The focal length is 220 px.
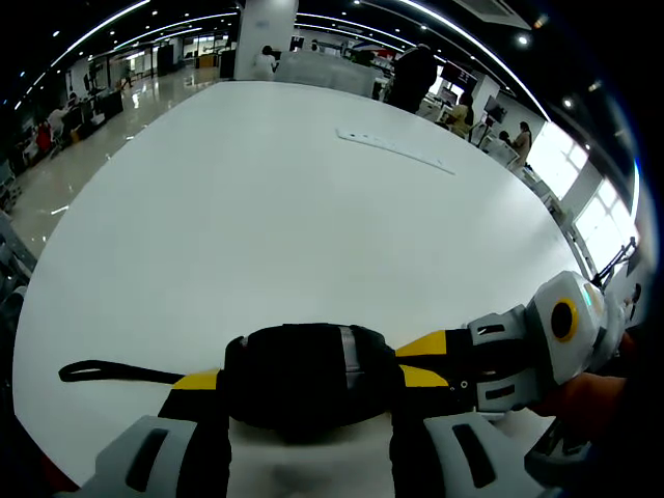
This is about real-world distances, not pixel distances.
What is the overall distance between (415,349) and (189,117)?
0.555 metres

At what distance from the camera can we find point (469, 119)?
2130mm

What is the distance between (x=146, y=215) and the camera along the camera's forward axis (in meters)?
0.183

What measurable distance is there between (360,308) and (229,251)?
12.3 centimetres

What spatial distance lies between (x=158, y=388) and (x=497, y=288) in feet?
1.292

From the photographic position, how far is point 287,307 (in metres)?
0.166

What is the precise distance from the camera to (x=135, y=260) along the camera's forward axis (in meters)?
0.154

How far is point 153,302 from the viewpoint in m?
0.140

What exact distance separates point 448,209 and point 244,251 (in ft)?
1.035

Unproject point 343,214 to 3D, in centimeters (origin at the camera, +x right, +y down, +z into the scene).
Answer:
(2.7, -5.4, 23.9)

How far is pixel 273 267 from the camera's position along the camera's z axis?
18.3 centimetres

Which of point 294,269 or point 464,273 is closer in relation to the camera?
point 294,269

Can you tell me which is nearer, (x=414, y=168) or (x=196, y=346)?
(x=196, y=346)

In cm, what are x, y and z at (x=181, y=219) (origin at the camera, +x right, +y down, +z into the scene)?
(-14.2, -4.5, 19.0)

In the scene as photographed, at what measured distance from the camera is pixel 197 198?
0.210 metres

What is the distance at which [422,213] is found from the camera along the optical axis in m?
0.280

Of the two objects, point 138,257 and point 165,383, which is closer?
point 165,383
